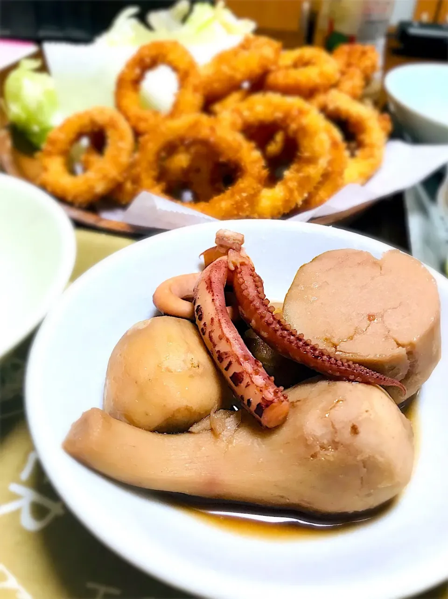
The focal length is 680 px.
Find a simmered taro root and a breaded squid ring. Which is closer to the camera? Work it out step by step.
Simmered taro root: at (260, 459), depth ≈ 20.2 cm
Breaded squid ring: at (218, 144), depth ≈ 34.5 cm
Comparison: 20.2 < 34.5
Closer to the camera: simmered taro root
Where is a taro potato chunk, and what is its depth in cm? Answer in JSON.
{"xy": [371, 313], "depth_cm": 22.3}
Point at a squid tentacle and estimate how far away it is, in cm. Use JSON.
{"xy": [235, 349], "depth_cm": 21.0}
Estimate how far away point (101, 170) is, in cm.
35.8
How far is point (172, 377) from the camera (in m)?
0.215
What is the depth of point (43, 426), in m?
0.200
